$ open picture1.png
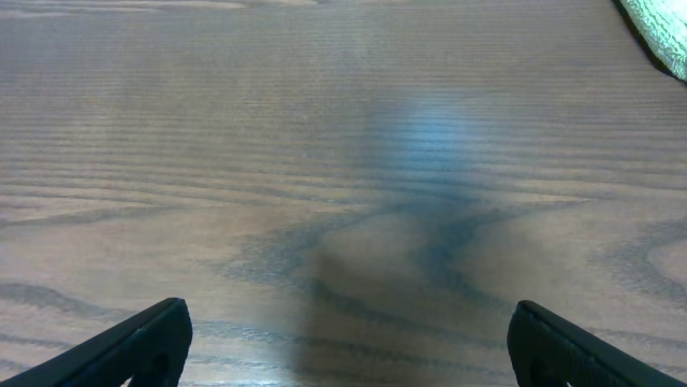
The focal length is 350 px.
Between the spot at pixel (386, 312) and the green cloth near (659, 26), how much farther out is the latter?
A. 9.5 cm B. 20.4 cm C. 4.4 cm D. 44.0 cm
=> C
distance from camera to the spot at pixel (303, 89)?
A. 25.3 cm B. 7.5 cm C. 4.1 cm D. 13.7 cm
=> A
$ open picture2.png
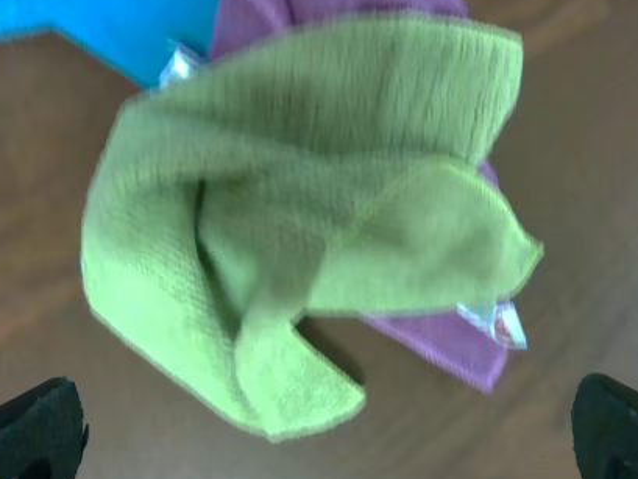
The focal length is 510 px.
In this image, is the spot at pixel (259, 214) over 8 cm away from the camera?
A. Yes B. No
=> A
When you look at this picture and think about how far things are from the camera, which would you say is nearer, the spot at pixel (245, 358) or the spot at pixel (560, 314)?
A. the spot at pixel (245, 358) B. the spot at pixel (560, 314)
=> A
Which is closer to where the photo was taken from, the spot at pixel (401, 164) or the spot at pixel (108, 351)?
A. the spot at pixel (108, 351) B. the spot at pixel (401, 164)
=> B
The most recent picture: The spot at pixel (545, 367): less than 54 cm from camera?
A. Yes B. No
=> A
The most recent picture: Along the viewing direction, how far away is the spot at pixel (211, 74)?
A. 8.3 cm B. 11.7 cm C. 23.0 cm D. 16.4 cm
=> C
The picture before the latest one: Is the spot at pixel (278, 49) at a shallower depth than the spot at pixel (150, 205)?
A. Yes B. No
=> B
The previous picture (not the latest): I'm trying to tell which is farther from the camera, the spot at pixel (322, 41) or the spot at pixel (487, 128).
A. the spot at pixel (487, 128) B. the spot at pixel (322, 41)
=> B
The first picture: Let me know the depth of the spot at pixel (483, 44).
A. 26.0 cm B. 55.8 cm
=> A
